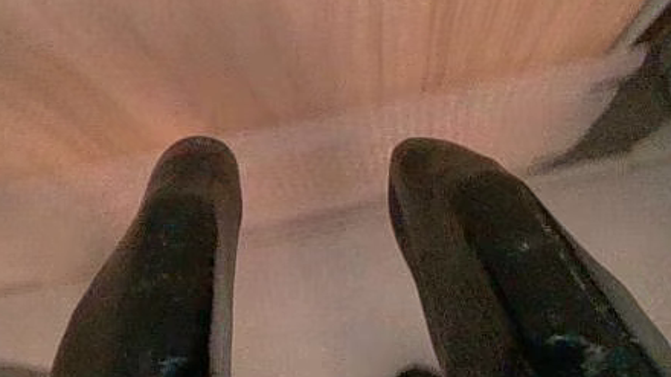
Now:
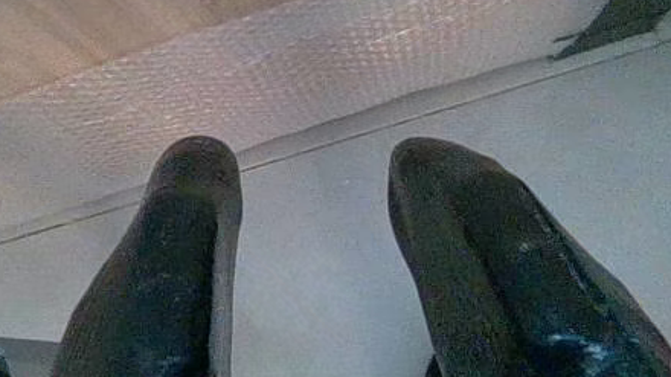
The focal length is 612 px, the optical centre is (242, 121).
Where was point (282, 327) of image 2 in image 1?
out of view
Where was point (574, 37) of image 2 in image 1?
[554, 157]
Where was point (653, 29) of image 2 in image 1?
[631, 153]
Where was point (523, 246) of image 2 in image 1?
on the gripper
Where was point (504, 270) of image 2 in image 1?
on the gripper
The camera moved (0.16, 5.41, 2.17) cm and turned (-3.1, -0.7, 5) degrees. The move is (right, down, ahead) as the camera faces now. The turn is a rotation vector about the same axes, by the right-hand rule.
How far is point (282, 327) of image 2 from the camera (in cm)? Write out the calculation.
Same point in image 1: out of view, so can't triangulate
Depth by eye ≈ 63.3 cm
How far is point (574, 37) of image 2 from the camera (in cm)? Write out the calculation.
Same point in image 1: (554, 157)
Lens distortion: small
With the camera's turn undone = (554, 157) rotated by (3.1, 0.7, -5) degrees = (564, 96)
Disparity in y = 96 - 37 = 59 px
Pixels from centre = 96 - 121 = -25 px
Depth = (focal length * move down - pixels from centre * move ahead) / disparity = (612 * 5.41 - (-25) * 2.17) / 59 = (3310.92 - (-54.25)) / 59 = 3365.17 / 59 = 57.0 cm
